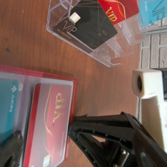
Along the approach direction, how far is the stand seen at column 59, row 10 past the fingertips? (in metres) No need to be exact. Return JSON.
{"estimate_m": 0.07}
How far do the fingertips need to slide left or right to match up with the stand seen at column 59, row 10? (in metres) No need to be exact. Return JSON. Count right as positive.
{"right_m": -0.02}
